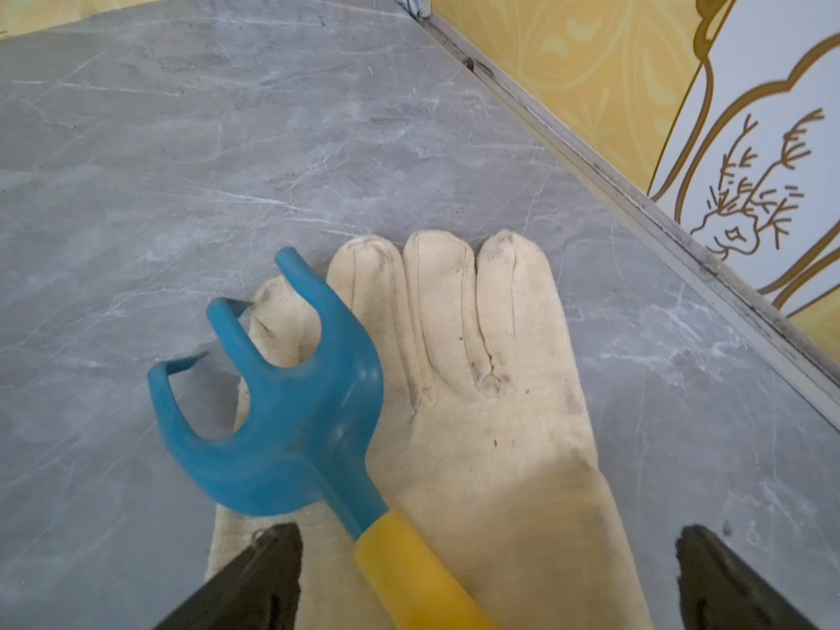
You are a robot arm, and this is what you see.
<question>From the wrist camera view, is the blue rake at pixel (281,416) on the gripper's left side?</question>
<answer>Yes</answer>
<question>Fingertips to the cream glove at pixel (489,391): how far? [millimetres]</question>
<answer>Measured from the fingertips, the cream glove at pixel (489,391) is 66 mm away.</answer>
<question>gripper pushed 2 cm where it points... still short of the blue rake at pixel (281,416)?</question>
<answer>Yes</answer>
